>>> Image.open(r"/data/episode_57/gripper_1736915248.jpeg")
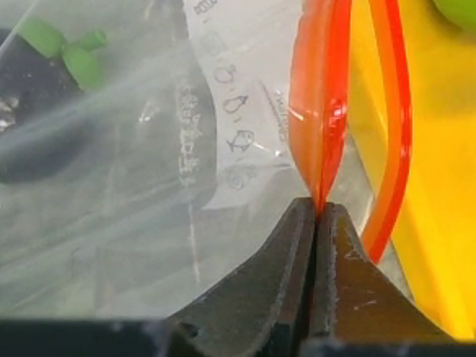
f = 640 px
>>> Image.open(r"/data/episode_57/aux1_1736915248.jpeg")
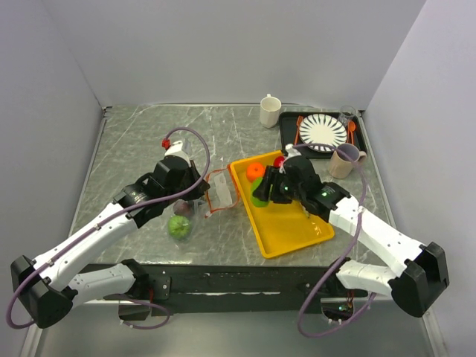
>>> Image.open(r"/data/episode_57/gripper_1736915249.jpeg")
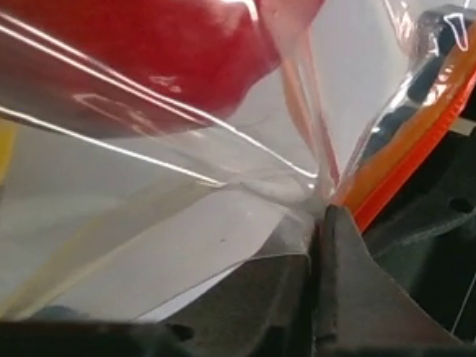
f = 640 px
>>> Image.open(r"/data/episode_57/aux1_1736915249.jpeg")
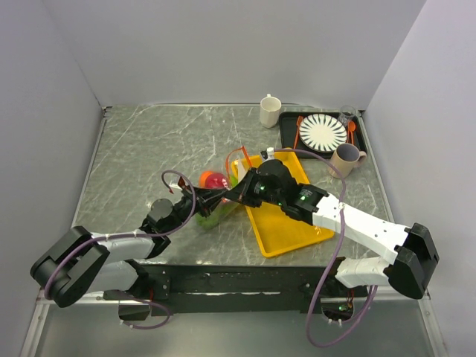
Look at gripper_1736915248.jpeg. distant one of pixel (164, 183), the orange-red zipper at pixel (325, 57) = pixel (164, 183)
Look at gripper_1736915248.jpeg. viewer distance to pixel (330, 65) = 14.1 cm
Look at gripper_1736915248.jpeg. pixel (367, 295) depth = 8.9 cm
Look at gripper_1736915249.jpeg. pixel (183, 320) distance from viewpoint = 8.4 cm
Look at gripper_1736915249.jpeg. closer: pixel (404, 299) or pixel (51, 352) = pixel (51, 352)
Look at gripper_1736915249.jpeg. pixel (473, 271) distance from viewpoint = 20.8 cm
